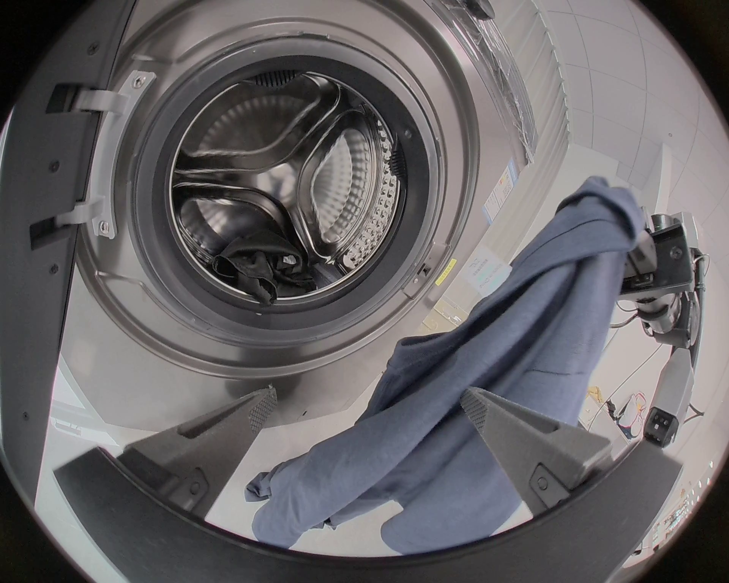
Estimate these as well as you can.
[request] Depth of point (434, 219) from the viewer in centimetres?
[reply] 24.4 centimetres.
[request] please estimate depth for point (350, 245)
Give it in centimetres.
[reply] 54.0 centimetres.
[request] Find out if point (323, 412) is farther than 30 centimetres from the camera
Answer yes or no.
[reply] Yes.
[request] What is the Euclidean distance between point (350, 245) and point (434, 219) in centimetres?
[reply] 32.6 centimetres.
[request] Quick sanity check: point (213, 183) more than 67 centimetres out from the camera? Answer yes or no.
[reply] No.
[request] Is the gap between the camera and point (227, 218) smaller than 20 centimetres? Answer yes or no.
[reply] No.
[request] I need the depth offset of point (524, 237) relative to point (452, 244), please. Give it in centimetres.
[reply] 151.4 centimetres.
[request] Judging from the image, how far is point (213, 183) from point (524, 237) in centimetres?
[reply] 263.3 centimetres.
